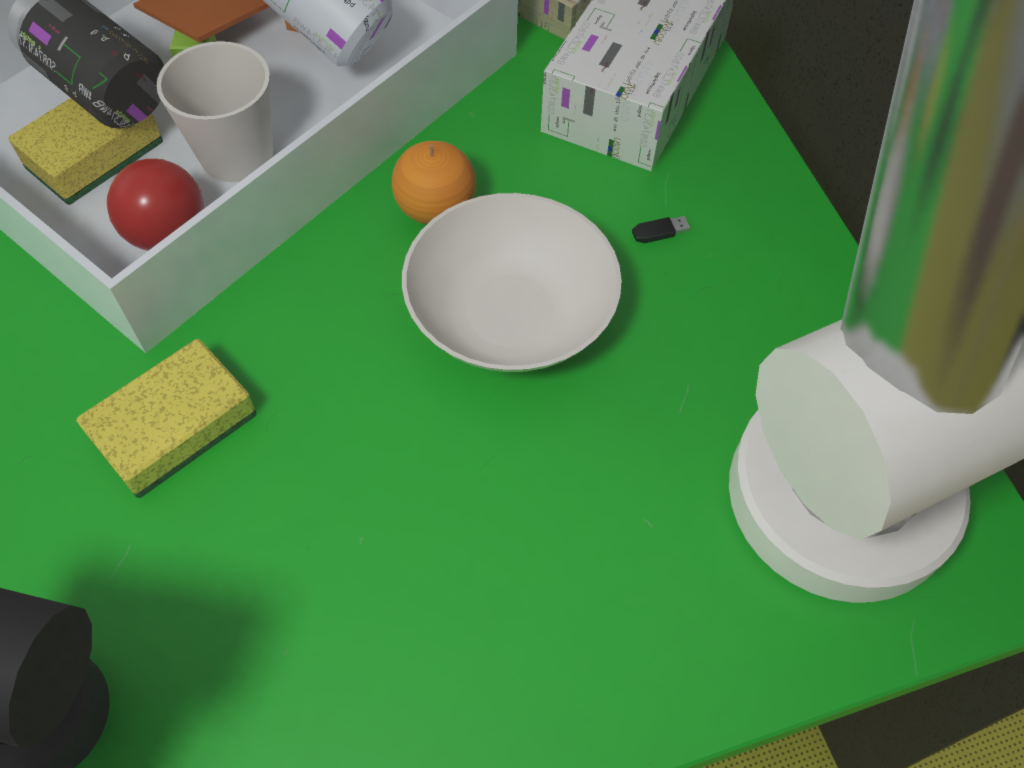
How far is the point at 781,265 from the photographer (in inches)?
29.06

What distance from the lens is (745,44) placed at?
113.0 cm

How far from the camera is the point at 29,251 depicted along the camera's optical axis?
72.5 centimetres

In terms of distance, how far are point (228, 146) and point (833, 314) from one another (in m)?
0.46

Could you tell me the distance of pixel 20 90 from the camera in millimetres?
814

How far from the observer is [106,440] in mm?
622

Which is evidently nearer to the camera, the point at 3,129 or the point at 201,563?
the point at 201,563

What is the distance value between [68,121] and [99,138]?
0.03 m

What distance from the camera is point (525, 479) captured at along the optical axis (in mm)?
645

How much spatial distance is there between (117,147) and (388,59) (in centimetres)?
23.3

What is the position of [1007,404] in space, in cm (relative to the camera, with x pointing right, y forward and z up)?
(24.3, 48.8, -1.0)

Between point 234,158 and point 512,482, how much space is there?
325mm

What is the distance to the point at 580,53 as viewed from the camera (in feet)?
2.49

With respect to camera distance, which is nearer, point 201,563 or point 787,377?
point 787,377

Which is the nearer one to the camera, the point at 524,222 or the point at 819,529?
the point at 819,529

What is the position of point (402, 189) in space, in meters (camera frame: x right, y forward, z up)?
(-0.079, 0.715, 0.140)

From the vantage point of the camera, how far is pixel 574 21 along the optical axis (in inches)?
33.26

